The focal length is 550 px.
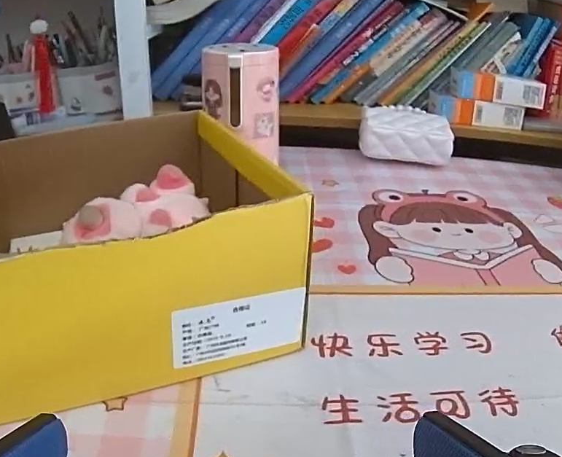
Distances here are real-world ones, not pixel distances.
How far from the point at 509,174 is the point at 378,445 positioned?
0.534 meters

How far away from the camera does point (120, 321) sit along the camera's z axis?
11.58 inches

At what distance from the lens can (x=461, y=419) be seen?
0.312 m

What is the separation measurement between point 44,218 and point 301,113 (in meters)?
0.435

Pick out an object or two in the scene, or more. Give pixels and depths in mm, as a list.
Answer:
- yellow cardboard box (101,323): 289 mm
- pink checked table mat (385,236): 526 mm
- pink plush toy (131,211): 339 mm

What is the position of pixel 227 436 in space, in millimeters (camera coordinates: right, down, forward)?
(-30, 118, 295)

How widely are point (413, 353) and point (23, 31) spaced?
0.955 m

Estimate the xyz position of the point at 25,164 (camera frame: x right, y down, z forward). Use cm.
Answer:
(-21.9, -6.0, 43.3)

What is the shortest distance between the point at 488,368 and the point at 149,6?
2.130 ft

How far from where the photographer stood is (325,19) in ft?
2.511

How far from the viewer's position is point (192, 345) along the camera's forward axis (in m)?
0.324

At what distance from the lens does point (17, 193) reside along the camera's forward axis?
43.6 centimetres

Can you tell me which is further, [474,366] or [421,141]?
[421,141]

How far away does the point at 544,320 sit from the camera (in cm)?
40.7

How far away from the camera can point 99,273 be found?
27.6cm

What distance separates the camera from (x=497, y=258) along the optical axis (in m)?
0.497

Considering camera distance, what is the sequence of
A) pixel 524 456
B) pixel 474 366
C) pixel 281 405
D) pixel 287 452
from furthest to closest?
pixel 474 366 > pixel 281 405 > pixel 287 452 > pixel 524 456

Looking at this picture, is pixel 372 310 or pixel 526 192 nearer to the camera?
pixel 372 310
